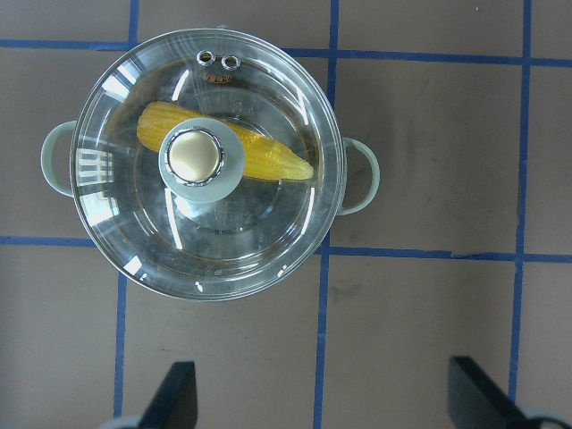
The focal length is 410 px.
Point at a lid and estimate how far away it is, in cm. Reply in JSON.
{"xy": [193, 156], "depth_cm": 30.5}
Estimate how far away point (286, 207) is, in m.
0.459
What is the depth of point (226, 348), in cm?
50.2
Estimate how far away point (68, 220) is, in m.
0.500
